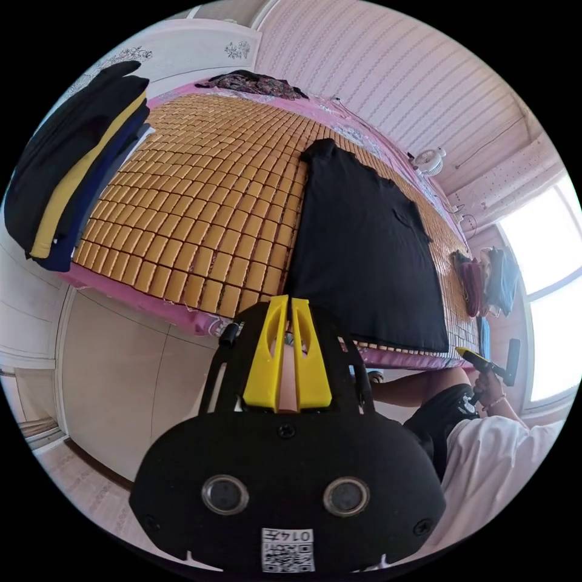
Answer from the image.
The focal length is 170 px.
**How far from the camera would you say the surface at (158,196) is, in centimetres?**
22.2 cm

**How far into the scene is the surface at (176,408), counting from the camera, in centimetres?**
58.4 cm

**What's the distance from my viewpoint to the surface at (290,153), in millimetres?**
376 mm

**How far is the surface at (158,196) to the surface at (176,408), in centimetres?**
84.6 cm

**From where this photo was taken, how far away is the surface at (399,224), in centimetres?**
47.7 cm

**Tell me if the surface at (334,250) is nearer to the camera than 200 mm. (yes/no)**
No

